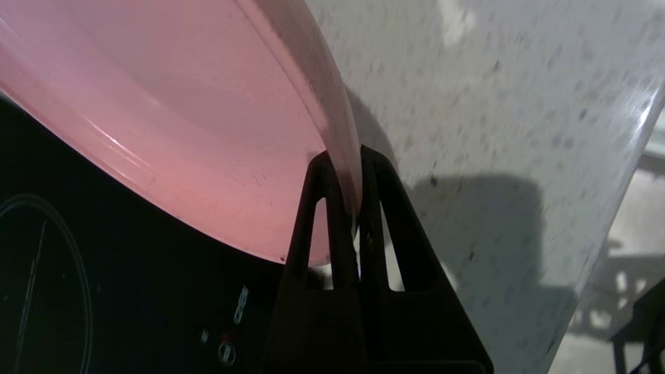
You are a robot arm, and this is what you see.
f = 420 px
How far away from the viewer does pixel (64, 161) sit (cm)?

32.8 centimetres.

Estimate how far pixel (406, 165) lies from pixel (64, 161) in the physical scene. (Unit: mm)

286 millimetres.

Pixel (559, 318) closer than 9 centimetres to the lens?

No.

